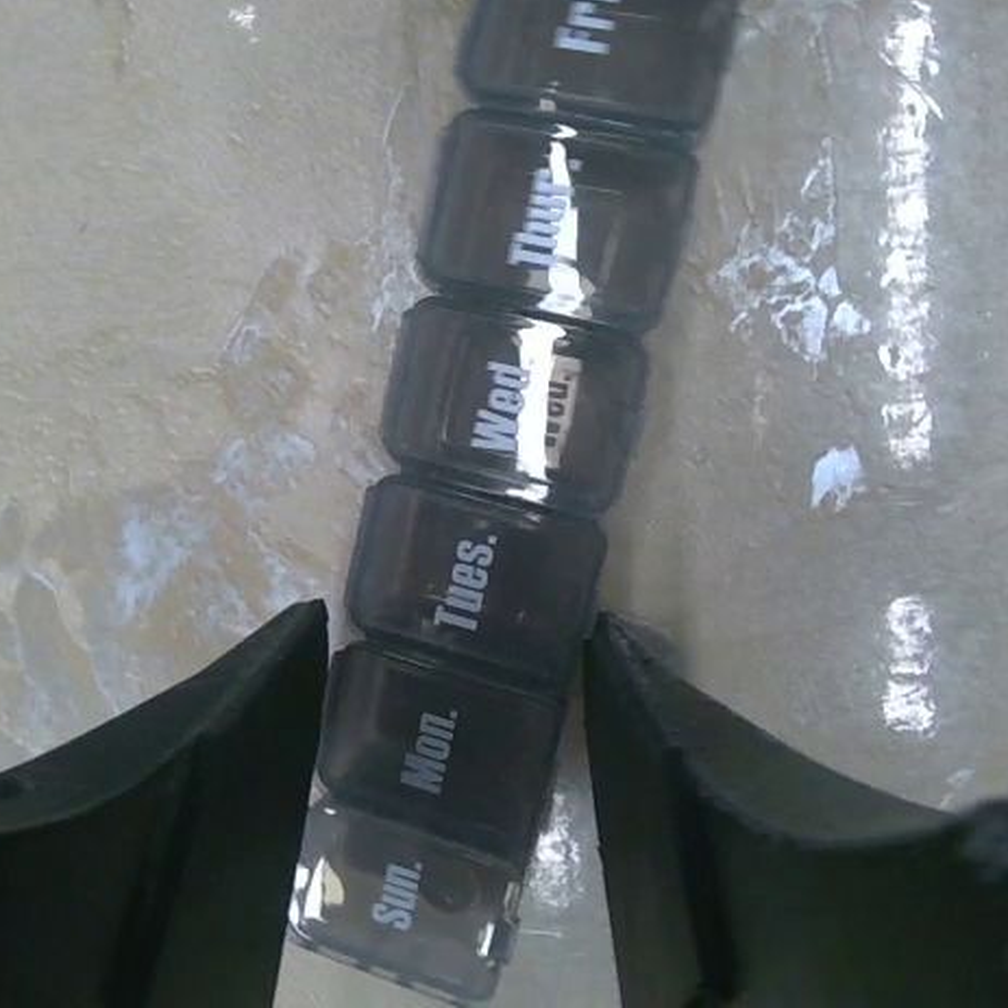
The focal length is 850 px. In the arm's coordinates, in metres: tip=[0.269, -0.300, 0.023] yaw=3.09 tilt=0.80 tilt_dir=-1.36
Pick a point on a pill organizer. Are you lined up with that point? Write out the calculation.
Pill organizer: pixel (591, 66)
Where the gripper would land if lowered vertically: (454, 632)
Gap right in the image ≈ 0.025 m
Gap up in the image ≈ 0.086 m
Image right, in the arm's axes = (cos(yaw), sin(yaw)) = (cos(3.09), sin(3.09)) = (-0.999, 0.052)
Image up, in the arm's axes = (-sin(yaw), cos(yaw)) = (-0.052, -0.999)
Move = gap right · image right + gap up · image up = 0.025 · (-0.999, 0.052) + 0.086 · (-0.052, -0.999) = (-0.029, -0.085) m
Goal = tip + move = (0.269, -0.300) + (-0.029, -0.085) = (0.240, -0.385) m
Length of the move = √((-0.029)² + (-0.085)²) = 0.090 m
Lined up (within 0.02 m)? 0.090 ≥ 0.02, so no
